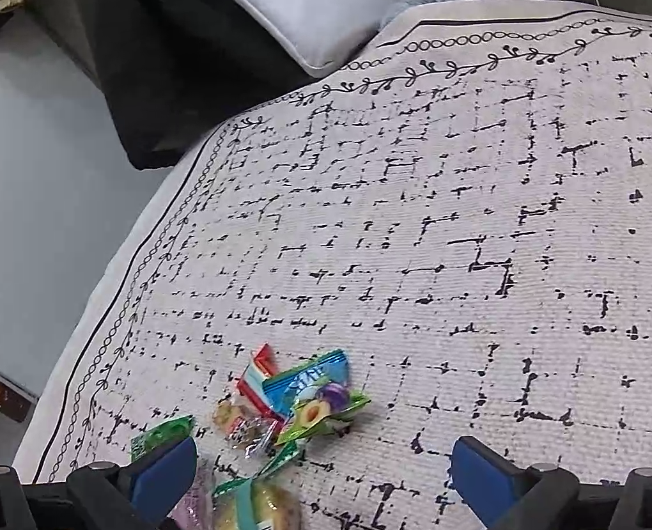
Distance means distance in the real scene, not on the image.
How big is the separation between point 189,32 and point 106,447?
0.441 metres

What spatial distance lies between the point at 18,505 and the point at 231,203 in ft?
1.267

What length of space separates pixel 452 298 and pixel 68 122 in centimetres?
146.4

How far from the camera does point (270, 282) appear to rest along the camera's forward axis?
32.5cm

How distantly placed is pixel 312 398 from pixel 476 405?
0.074 metres

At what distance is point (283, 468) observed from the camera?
0.227m

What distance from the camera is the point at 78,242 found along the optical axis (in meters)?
1.342

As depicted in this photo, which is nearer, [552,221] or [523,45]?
[552,221]

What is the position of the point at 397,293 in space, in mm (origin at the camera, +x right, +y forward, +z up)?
(39, 259, -15)

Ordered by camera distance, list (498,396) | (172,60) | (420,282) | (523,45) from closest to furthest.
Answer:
(498,396)
(420,282)
(523,45)
(172,60)

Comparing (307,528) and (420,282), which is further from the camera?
(420,282)

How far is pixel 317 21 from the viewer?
1.481 ft

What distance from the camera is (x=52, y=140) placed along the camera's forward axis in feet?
4.155

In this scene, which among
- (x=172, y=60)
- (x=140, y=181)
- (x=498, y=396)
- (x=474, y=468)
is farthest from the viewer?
(x=140, y=181)

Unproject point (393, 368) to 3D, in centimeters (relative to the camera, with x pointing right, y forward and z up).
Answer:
(3.3, 22.6, -5.0)

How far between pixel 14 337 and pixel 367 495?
1.351 metres

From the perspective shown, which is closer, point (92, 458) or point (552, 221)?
point (552, 221)

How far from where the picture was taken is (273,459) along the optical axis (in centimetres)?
23.1

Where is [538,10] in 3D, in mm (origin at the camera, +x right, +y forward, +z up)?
(180, 341, 225)

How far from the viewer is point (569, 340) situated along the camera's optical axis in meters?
0.178

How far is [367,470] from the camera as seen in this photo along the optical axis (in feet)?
0.646

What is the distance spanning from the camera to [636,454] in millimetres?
134

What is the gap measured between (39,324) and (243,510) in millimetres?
1316
